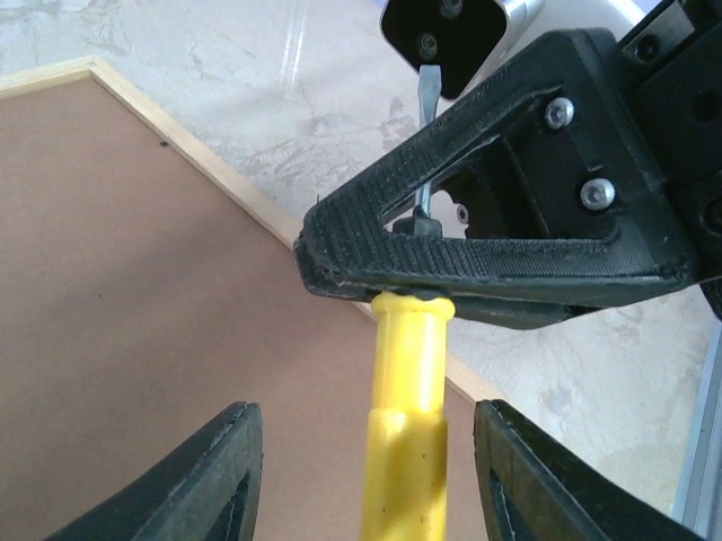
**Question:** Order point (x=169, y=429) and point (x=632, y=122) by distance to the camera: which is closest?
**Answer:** Point (x=632, y=122).

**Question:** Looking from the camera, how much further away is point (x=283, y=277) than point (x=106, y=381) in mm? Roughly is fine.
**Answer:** 57 mm.

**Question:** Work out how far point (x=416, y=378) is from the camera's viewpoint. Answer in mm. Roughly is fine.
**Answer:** 93 mm.

